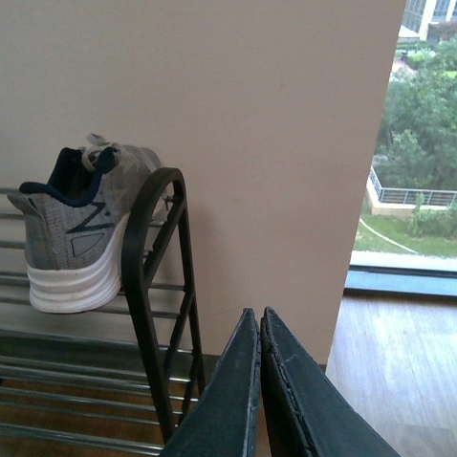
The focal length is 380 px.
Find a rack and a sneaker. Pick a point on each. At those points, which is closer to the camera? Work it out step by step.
Rack: pixel (47, 405), depth ~ 79.4 cm
Sneaker: pixel (76, 214), depth ~ 29.7 cm
Compare the depths: 29.7 < 79.4
Closer: sneaker
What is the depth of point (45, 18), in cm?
42.9
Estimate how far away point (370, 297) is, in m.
1.073
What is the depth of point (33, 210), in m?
0.273
